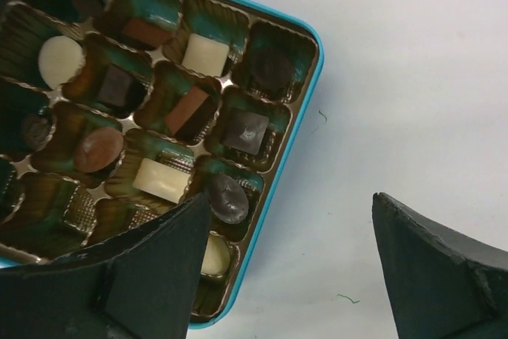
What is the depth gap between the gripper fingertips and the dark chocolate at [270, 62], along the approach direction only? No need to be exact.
4 in along the approach axis.
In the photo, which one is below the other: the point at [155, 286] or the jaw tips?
In the photo, the point at [155, 286] is below the jaw tips.
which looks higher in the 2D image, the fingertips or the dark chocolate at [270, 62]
In the 2D image, the dark chocolate at [270, 62] appears higher than the fingertips.
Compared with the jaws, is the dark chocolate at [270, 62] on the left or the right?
I'd say left.
